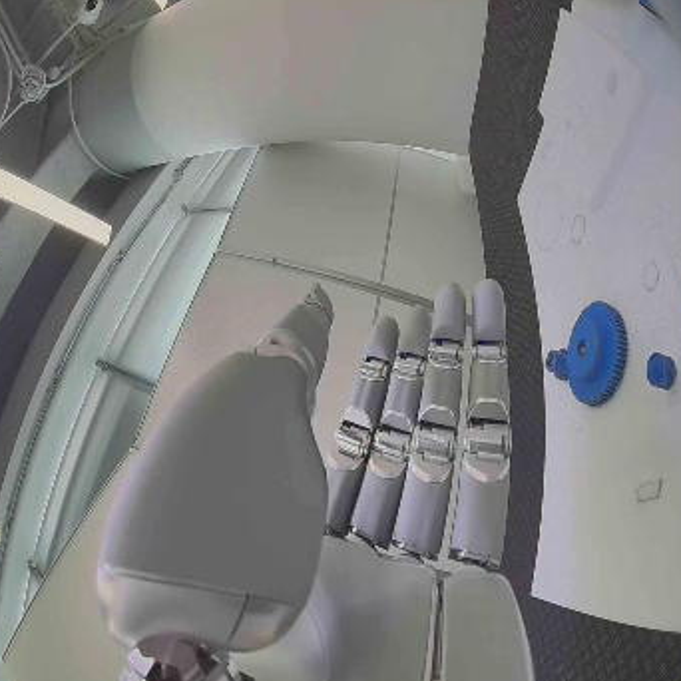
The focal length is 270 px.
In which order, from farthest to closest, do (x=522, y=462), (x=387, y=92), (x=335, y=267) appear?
(x=335, y=267)
(x=387, y=92)
(x=522, y=462)

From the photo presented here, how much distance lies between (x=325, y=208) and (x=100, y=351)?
1739mm

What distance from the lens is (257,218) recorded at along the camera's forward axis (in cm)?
152.5

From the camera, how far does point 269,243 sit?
1.448m

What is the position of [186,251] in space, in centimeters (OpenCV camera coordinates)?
(-118.5, -59.0, 188.2)

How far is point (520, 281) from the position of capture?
1.096 feet

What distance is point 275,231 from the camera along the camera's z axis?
147.6 cm

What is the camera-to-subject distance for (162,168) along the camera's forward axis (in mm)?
1660

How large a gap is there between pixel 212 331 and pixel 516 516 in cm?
131.7

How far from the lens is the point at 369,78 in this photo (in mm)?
965

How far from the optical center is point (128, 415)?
141.4 cm

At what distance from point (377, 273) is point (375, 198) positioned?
0.433 m

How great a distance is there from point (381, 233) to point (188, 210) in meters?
1.679

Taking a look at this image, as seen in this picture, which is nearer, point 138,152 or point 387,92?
point 387,92

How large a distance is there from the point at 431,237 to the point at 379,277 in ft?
1.216

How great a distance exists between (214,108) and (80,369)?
5.203 feet

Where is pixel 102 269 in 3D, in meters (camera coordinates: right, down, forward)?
(-1.512, -0.423, 1.312)

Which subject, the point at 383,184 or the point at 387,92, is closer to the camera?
the point at 387,92

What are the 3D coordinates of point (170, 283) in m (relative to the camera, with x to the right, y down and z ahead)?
(-1.260, -0.374, 1.775)

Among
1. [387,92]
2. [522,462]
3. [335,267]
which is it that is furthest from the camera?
[335,267]

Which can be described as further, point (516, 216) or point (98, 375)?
point (98, 375)

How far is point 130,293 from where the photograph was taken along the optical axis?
1.662 meters

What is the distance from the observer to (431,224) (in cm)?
146.1
